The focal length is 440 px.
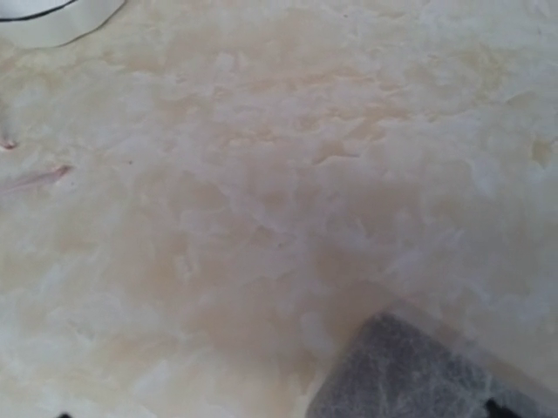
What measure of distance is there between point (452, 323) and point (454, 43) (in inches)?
7.87

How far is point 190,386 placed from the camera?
21.5 centimetres

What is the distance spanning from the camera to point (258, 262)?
0.788 ft

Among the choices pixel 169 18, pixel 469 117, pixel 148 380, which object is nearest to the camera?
pixel 148 380

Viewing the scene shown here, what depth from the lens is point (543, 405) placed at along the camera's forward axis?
208 millimetres

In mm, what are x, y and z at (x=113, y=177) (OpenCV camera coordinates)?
(-97, -19, 260)

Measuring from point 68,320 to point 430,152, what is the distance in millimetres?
234

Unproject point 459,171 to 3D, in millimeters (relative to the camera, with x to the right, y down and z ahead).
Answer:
(114, -23, 261)

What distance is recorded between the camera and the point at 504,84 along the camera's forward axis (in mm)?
287

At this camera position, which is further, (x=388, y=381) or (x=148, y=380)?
(x=148, y=380)

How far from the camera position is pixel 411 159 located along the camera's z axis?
0.264 metres

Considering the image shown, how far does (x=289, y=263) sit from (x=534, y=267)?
0.471ft

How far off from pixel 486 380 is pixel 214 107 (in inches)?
8.56

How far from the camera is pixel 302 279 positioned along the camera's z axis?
237 millimetres

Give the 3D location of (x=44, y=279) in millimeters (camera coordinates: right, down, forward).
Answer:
(-131, 40, 236)

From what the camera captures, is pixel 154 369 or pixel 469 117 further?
pixel 469 117

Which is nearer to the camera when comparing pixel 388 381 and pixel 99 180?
pixel 388 381

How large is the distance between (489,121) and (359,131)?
90 mm

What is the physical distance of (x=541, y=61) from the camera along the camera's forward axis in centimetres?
29.6

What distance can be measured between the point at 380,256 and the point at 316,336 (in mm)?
57

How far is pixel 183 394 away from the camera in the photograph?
21.4 centimetres

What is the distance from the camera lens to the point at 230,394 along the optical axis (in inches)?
8.41

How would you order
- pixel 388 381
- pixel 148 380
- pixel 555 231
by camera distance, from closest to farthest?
pixel 388 381, pixel 148 380, pixel 555 231
